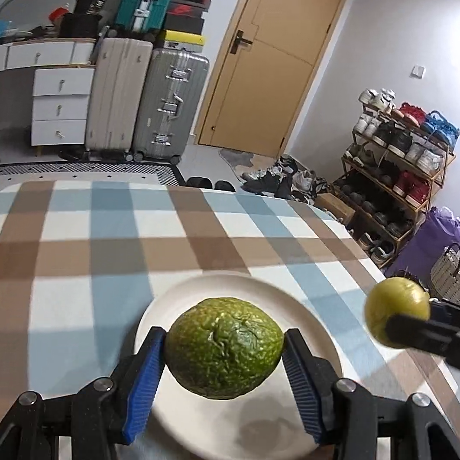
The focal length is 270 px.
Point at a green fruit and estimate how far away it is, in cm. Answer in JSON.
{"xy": [225, 345], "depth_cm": 9.6}
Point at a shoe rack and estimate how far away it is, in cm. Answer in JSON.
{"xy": [437, 180], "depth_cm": 116.4}
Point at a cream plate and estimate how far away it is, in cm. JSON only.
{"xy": [254, 431], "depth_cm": 18.8}
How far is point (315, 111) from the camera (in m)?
2.136
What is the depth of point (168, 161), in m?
1.621
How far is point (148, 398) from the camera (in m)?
0.085
